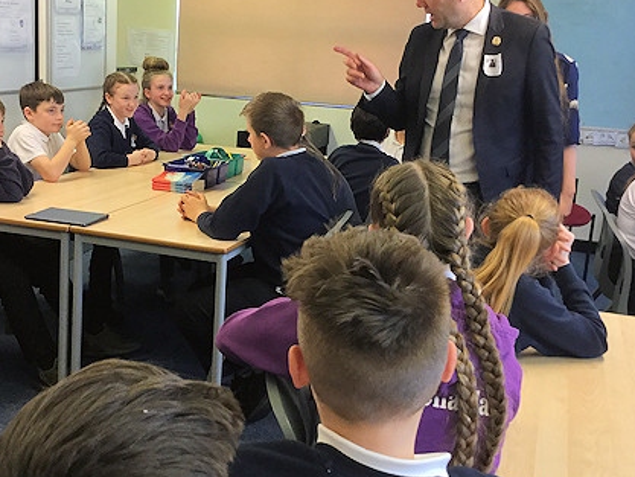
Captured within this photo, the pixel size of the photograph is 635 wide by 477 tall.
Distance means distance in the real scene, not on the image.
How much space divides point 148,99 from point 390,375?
13.4 ft

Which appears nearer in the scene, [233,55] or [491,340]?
[491,340]

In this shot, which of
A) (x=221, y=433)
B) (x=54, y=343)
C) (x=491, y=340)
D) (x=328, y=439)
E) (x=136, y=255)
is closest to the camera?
(x=221, y=433)

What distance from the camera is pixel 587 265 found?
5707 mm

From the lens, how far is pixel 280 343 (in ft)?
5.52

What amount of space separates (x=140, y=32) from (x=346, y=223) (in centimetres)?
428

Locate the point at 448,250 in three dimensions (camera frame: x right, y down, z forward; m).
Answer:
(0.23, 0.02, 1.52)

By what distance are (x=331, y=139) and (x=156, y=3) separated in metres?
1.78

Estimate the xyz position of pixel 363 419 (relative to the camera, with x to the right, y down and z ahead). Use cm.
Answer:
(5, 22, 105)

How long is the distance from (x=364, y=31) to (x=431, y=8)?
377cm

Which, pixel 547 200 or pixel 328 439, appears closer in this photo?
pixel 328 439

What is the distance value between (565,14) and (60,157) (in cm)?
374

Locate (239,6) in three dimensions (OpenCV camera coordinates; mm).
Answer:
(-598, -1787, 6519)

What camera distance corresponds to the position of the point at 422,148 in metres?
2.83

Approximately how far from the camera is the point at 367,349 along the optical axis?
1.04 meters

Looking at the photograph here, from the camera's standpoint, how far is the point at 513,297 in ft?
6.46

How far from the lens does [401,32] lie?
626 centimetres

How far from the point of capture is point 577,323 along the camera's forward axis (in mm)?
2054

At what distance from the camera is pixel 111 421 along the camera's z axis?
1.92 feet

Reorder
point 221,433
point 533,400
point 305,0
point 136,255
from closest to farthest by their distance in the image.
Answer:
point 221,433 → point 533,400 → point 136,255 → point 305,0

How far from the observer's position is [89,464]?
1.84 ft

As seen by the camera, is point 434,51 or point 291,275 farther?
point 434,51

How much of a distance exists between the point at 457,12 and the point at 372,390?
1.84 meters
